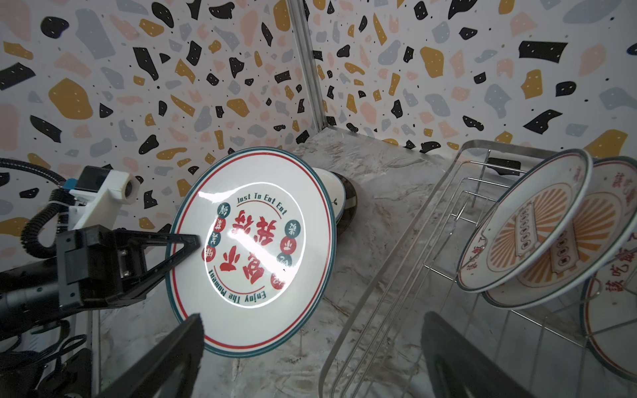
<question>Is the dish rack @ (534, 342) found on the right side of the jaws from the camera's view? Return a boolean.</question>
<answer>true</answer>
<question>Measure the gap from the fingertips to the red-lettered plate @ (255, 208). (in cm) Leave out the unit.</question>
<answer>17.9</answer>
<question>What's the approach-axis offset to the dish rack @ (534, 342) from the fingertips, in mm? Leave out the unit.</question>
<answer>101</answer>
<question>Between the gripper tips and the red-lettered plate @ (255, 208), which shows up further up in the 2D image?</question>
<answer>the red-lettered plate @ (255, 208)</answer>
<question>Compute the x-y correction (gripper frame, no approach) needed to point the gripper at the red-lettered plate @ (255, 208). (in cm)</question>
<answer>left 6.9; down 3.6</answer>
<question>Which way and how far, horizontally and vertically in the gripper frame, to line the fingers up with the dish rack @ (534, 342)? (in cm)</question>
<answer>right 25.5; down 16.7</answer>
